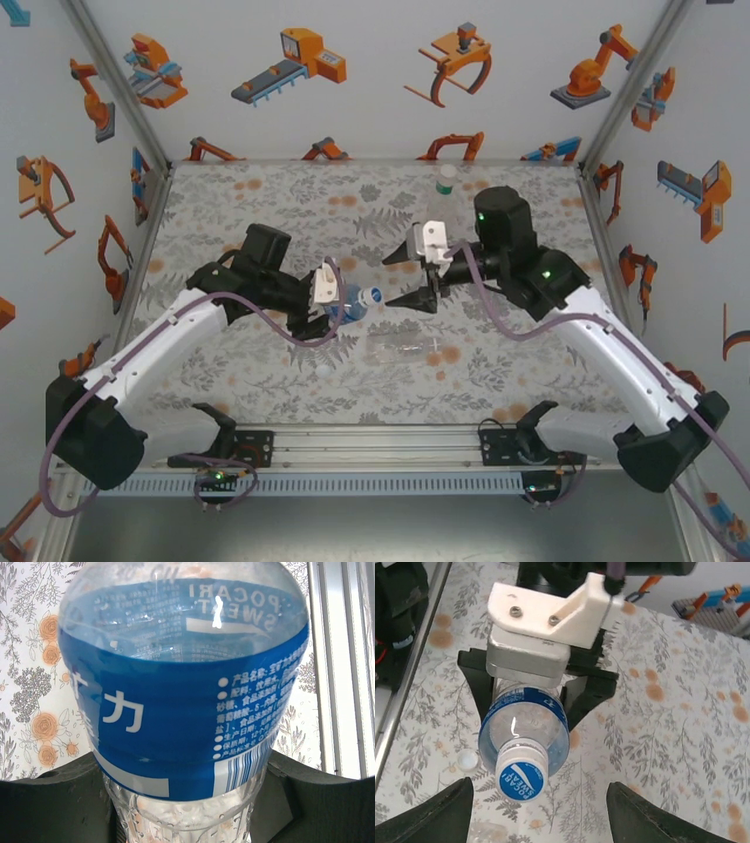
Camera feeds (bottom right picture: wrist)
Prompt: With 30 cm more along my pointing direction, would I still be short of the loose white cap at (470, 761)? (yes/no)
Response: no

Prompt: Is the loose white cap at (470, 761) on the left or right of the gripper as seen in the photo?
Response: left

